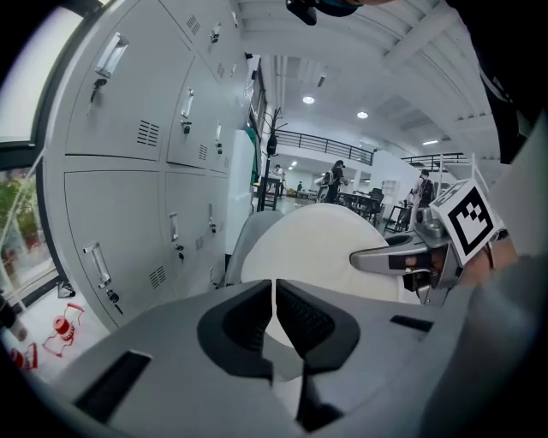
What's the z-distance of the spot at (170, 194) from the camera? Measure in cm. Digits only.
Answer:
38.0
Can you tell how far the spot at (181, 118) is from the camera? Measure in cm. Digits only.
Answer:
32.7
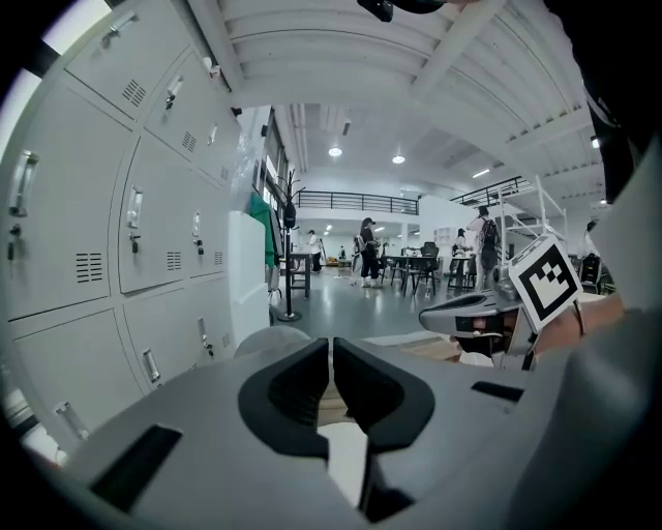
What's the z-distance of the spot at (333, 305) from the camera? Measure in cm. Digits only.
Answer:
228.9
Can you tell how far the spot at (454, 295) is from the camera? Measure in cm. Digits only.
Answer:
266.5
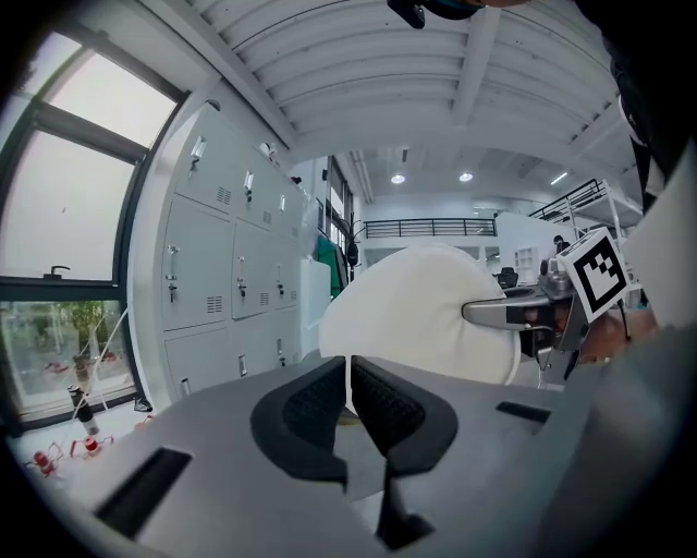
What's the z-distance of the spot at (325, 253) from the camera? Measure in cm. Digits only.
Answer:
208.5
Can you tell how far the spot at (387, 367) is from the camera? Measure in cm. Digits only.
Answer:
8.9
